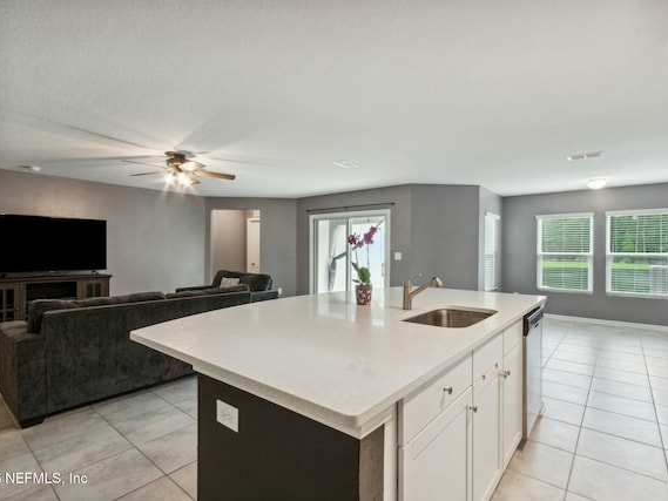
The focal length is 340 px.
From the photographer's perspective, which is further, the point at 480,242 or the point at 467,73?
the point at 480,242

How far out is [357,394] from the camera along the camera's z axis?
0.90 meters

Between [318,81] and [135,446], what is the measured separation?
2.63 m

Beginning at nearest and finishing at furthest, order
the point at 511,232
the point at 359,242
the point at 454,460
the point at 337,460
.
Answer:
the point at 337,460
the point at 454,460
the point at 359,242
the point at 511,232

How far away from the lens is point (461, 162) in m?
4.20

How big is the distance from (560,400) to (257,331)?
2.90 metres

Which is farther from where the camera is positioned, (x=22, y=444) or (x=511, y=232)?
(x=511, y=232)

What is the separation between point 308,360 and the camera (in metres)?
1.17

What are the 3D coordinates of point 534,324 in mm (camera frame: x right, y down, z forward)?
(1412, 520, 2422)

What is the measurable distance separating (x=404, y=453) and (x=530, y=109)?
2.60 m

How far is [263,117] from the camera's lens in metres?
2.80

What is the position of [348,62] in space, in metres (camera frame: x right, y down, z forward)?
(0.08, -1.07, 1.96)

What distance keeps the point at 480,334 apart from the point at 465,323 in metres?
0.83

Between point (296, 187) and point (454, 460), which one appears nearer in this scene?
point (454, 460)

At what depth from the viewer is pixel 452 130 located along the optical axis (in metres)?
3.08

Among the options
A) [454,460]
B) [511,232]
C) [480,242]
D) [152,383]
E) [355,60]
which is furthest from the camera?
[511,232]

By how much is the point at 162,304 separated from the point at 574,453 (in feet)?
10.9

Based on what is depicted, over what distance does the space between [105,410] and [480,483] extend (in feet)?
8.99

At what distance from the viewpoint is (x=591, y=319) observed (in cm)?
603

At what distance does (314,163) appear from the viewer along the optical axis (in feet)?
14.1

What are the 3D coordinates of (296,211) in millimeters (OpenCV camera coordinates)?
(-804, -832, 7378)

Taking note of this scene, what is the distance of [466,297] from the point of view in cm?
278

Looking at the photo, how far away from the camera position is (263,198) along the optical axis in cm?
736
